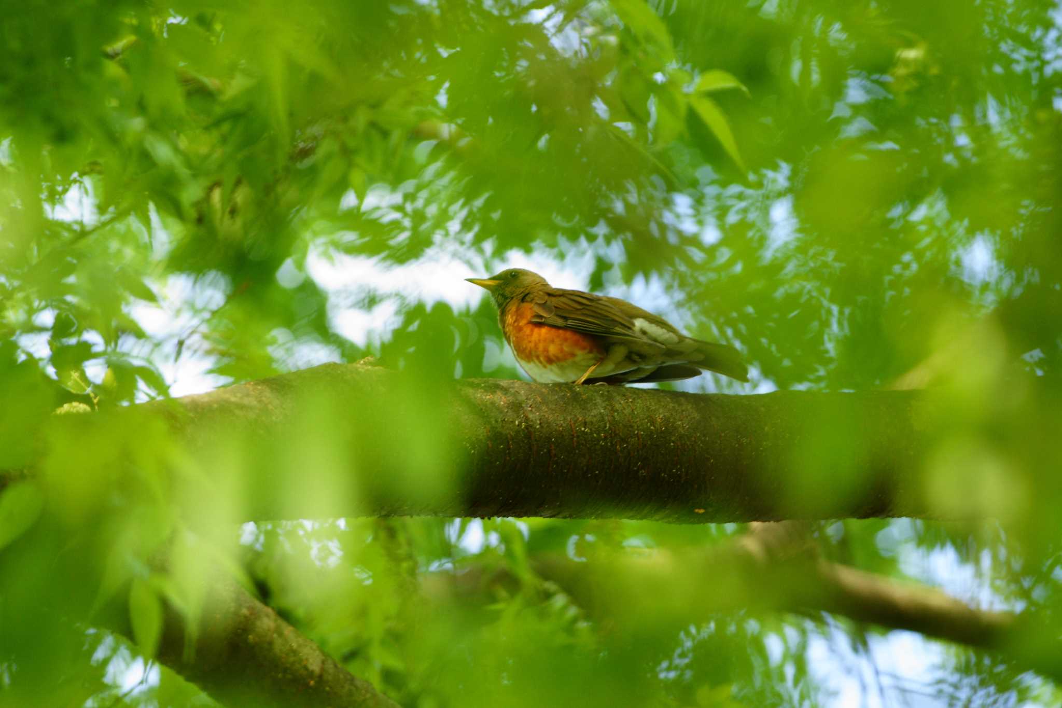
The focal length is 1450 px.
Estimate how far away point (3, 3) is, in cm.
70.3
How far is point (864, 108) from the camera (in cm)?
76.8
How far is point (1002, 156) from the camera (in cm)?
76.9
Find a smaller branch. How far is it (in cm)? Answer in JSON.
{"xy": [788, 589], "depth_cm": 112.8}
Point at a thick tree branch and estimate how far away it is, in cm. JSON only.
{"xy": [549, 447], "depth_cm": 100.2}
